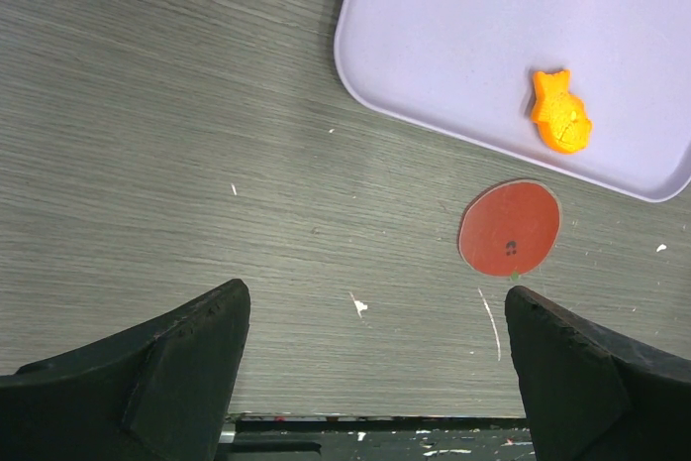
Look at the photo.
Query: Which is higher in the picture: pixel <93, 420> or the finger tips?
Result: the finger tips
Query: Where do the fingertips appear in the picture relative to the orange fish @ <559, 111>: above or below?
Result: below
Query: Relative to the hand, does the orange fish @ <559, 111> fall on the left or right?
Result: right
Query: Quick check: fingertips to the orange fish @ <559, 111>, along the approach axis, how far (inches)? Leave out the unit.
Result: 6.6
